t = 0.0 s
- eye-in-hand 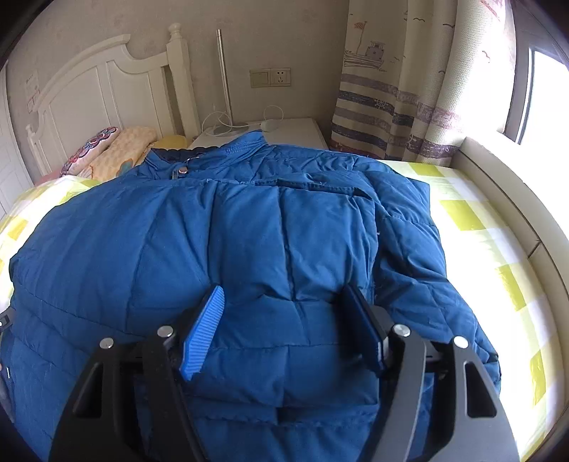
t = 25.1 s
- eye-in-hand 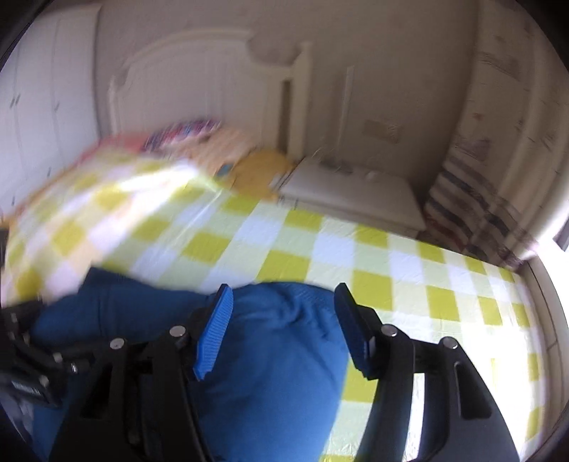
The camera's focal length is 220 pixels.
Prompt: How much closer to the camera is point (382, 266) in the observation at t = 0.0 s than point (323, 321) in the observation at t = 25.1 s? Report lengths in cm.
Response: 5.6 centimetres.

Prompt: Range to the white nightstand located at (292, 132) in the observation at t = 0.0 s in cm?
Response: Around 75.5 centimetres.

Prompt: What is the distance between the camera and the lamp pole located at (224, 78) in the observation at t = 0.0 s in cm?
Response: Around 72.4 centimetres.

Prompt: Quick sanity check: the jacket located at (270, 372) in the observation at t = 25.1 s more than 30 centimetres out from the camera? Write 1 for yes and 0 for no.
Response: 0

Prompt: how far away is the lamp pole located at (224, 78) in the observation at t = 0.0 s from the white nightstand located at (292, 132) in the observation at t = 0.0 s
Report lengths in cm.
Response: Around 39.1 centimetres.

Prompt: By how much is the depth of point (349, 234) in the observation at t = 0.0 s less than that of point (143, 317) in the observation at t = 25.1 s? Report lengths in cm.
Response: 3.3 centimetres.

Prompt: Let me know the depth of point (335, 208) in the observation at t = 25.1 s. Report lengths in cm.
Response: Around 68.2 centimetres.

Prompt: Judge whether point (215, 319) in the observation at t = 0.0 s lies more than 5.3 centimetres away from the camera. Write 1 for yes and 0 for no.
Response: 1

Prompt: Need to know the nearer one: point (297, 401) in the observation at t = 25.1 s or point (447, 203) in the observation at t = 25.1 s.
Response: Point (297, 401) in the observation at t = 25.1 s.

